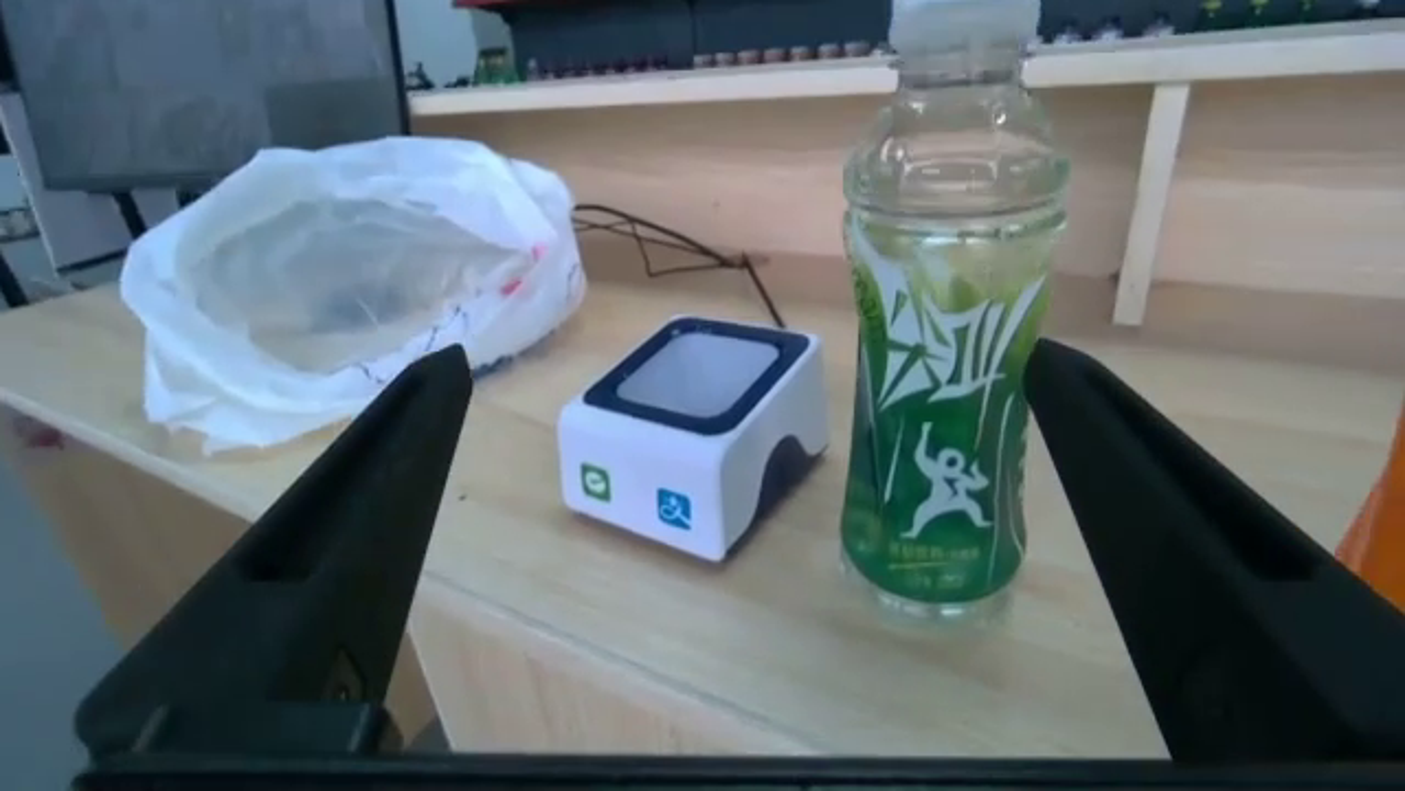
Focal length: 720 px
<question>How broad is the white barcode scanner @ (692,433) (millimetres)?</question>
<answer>134 millimetres</answer>
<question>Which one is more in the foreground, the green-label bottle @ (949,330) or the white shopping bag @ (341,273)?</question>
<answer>the green-label bottle</answer>
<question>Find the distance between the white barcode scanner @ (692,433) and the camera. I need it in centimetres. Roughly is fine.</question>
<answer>31 centimetres</answer>
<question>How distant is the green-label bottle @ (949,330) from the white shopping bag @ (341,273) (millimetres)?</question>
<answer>616 millimetres</answer>
